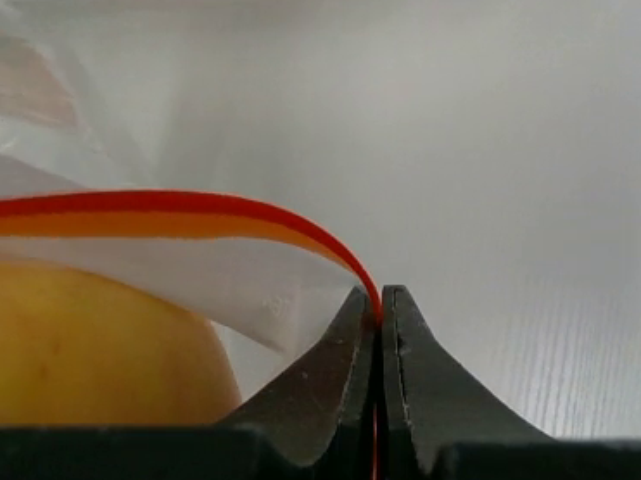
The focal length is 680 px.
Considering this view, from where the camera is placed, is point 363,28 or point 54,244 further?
point 363,28

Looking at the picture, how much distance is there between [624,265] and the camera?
1.062 ft

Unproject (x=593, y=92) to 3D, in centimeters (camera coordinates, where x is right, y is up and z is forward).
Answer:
(14.1, 7.7, 33.4)

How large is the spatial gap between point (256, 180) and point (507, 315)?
0.471 ft

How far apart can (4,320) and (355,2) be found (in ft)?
0.958

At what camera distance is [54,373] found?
105mm

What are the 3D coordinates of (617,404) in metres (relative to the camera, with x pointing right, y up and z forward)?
(0.144, -0.080, 0.318)

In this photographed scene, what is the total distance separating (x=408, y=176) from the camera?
342 millimetres

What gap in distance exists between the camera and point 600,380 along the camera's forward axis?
32.0 cm

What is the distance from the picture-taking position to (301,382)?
3.67 inches

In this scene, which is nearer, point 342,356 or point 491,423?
point 491,423

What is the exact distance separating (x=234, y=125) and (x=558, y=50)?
17.4cm

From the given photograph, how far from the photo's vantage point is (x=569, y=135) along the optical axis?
1.095 ft

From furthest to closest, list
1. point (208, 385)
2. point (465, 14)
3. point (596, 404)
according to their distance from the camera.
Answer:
1. point (465, 14)
2. point (596, 404)
3. point (208, 385)

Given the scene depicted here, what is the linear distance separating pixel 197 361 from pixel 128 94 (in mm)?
274

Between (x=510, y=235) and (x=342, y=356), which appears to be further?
(x=510, y=235)

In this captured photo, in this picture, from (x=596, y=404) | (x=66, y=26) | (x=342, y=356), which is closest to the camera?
(x=342, y=356)

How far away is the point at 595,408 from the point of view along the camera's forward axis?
0.319 meters

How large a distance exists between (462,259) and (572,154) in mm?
79

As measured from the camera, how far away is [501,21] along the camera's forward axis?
0.344 meters

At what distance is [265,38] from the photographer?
360 millimetres

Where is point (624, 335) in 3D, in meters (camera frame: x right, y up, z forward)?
(0.150, -0.047, 0.320)

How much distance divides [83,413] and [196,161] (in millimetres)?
262
